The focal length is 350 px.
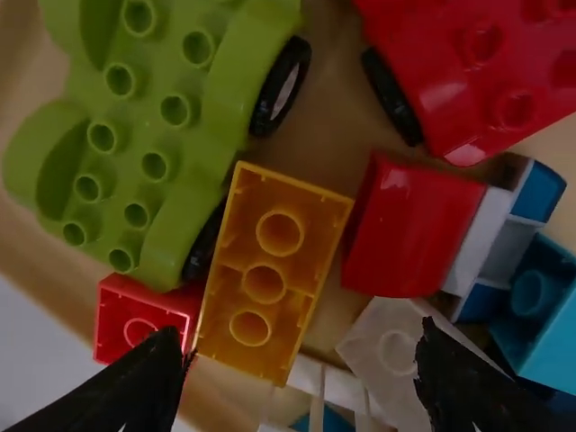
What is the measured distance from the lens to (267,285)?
4.04 inches

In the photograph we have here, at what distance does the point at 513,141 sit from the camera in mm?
80

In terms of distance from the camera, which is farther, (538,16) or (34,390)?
(34,390)

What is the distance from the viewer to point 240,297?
105 mm

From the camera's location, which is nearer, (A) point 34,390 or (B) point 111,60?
(B) point 111,60

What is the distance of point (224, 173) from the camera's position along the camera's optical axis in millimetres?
101

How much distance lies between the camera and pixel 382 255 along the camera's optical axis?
9.1cm

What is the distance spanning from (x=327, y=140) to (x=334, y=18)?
1.36 inches

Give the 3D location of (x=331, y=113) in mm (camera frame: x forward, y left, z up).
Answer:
(108, -11, 33)

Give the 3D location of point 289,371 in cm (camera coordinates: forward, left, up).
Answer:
(10.7, 0.2, -4.6)

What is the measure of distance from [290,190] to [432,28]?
0.164 feet

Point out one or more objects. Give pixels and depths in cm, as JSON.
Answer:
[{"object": "green chassis", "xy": [154, 135], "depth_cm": 10.0}, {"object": "red chassis", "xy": [486, 73], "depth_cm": 7.5}, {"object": "glossy red block", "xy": [409, 226], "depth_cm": 8.8}, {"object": "yellow block", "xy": [265, 282], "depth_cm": 10.3}, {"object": "small red block", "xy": [145, 322], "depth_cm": 11.6}, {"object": "turquoise block", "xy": [540, 307], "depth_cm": 9.2}]

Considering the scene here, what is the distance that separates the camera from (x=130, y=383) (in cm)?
6.7

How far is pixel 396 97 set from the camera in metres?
0.079

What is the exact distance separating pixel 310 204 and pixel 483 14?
2.26 inches

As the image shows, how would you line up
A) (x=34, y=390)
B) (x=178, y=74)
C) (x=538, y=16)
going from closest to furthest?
(x=538, y=16) < (x=178, y=74) < (x=34, y=390)

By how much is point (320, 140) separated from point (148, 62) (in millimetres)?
54

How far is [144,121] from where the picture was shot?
0.326 feet
